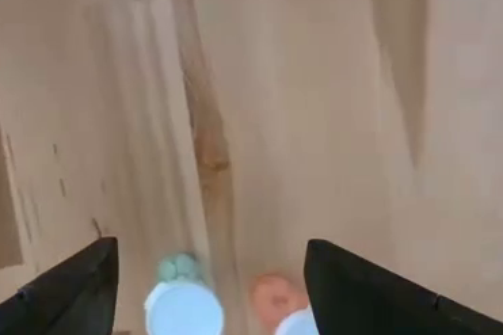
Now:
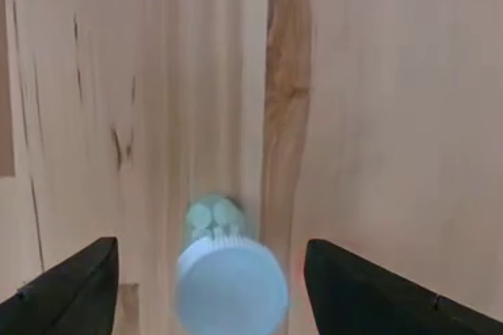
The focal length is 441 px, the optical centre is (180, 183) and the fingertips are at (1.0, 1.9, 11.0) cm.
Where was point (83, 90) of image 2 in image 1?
[66, 192]
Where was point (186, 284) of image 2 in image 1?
[154, 316]
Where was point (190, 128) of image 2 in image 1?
[148, 205]
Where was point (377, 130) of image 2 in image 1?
[284, 185]
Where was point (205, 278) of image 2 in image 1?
[170, 311]
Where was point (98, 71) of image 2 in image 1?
[75, 175]
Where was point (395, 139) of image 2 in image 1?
[298, 189]
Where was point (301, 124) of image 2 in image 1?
[228, 189]
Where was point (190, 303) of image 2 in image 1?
[163, 330]
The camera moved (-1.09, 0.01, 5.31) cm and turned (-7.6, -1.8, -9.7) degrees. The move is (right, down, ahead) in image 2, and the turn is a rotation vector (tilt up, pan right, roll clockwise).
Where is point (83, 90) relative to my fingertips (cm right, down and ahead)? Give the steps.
In image 1: (66, 192)
Lens distortion: small
Without the rotation = (66, 192) rotated by (7.6, 1.8, 9.7) degrees = (85, 115)
Shift in y = 115 - 90 = 25 px
Pixels from centre = 115 - 183 = -68 px
Depth = (focal length * move down - pixels from centre * move ahead) / shift = (441 * 0.01 - (-68) * 5.31) / 25 = (4.41 - (-361.08)) / 25 = 365.49 / 25 = 14.6 cm
Right of the camera = (x - centre x) * depth / focal length = (83 - 180) * 14.6 / 441 = -3.2 cm
Down from the camera = (y - centre y) * depth / focal length = (90 - 183) * 14.6 / 441 = -3.1 cm
From the fingertips = (right, down, depth) - fingertips = (-3.2, -3.1, 14.6) - (1.0, 1.9, 11.0) = (-4.2, -5.0, 3.6) cm
If I closed now, would that point be between the fingertips? no
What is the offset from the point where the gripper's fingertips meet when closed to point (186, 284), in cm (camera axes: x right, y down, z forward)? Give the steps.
In image 1: (154, 316)
Lens distortion: small
Without the rotation = (154, 316) rotated by (7.6, 1.8, 9.7) degrees = (152, 249)
Shift in y = 249 - 284 = -35 px
Pixels from centre = 249 - 183 = 66 px
Depth = (focal length * move down - pixels from centre * move ahead) / shift = (441 * 0.01 - 66 * 5.31) / (-35) = (4.41 - 350.46) / (-35) = -346.05 / (-35) = 9.9 cm
Right of the camera = (x - centre x) * depth / focal length = (186 - 180) * 9.9 / 441 = 0.1 cm
Down from the camera = (y - centre y) * depth / focal length = (284 - 183) * 9.9 / 441 = 2.3 cm
From the fingertips = (right, down, depth) - fingertips = (0.1, 2.3, 9.9) - (1.0, 1.9, 11.0) = (-0.9, 0.4, -1.1) cm
If I closed now, would that point be between the fingertips? yes
